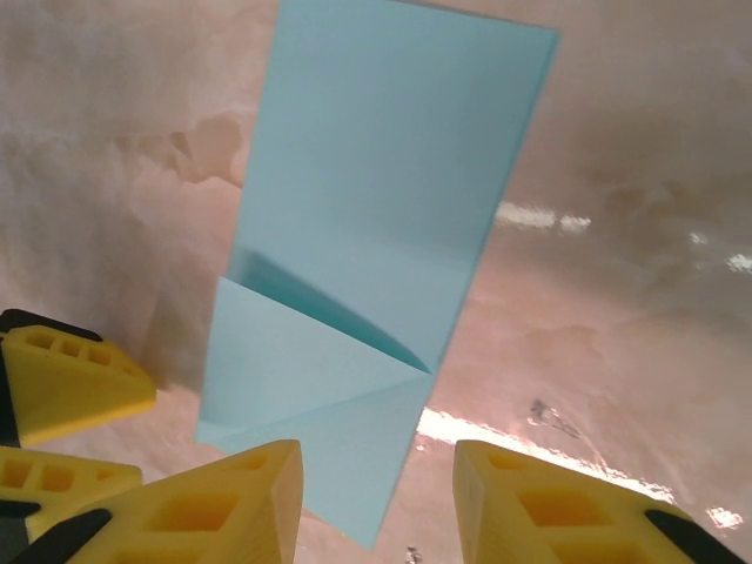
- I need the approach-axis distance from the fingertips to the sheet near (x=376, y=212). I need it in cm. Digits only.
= 8.4
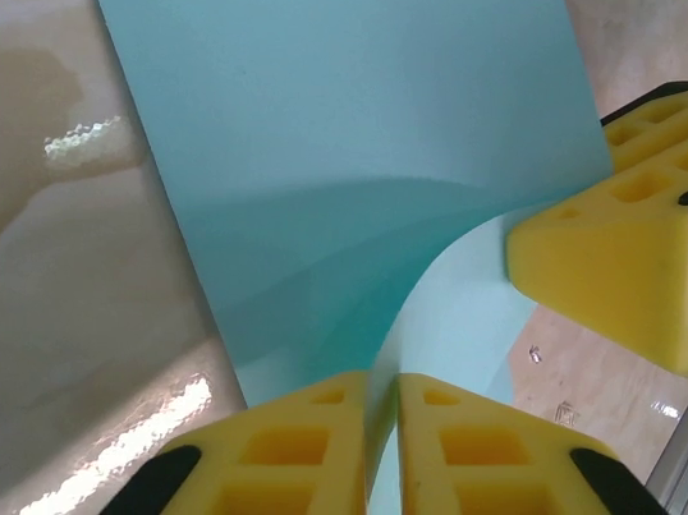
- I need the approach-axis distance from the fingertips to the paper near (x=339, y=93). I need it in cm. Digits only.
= 3.7
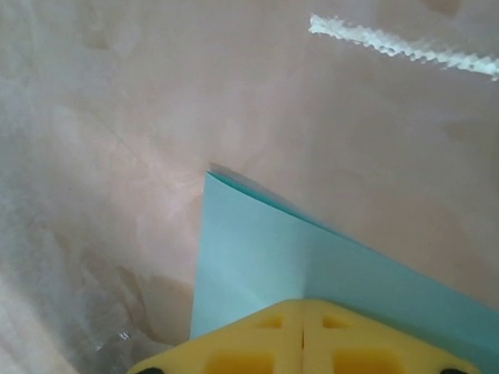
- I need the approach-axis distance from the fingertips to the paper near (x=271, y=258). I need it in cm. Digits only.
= 0.8
